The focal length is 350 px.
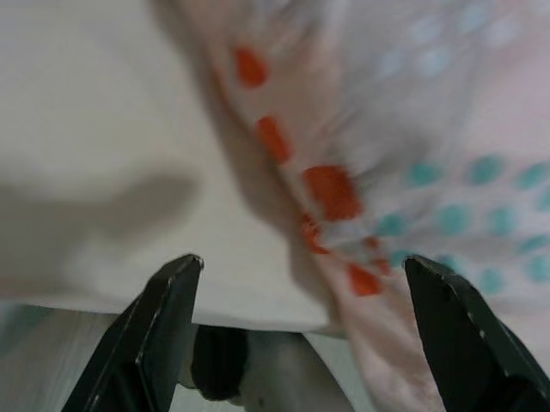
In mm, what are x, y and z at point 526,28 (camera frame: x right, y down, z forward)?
(91, -65, 128)

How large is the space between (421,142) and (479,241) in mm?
66

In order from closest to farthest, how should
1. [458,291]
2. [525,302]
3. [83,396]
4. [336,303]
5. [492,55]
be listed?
[83,396]
[458,291]
[492,55]
[525,302]
[336,303]

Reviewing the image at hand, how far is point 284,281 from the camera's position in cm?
24.3

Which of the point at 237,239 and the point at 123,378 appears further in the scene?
the point at 237,239

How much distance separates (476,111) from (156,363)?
0.464 feet

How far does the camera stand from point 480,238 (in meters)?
0.17

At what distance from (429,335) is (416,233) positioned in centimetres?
8.2

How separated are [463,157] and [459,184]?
0.045 ft

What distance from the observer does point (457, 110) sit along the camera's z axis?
0.14m

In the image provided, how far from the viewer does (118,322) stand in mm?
78

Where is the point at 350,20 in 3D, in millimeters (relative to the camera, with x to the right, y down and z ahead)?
(26, -68, 127)

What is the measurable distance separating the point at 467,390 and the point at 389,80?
105 millimetres

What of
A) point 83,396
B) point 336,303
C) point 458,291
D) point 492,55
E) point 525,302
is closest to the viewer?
point 83,396

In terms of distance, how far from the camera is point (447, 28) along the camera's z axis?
126mm

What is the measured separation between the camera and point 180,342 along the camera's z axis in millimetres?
90

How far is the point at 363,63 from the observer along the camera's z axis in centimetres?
13.3

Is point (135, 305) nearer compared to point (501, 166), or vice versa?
point (135, 305)

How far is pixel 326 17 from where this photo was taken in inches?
5.09

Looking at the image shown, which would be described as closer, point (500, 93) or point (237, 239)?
point (500, 93)

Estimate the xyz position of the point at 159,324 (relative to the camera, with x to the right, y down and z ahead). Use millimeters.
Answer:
(-27, 27, 79)

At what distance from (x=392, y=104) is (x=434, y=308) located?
3.17 inches

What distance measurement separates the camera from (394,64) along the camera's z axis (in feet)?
0.43
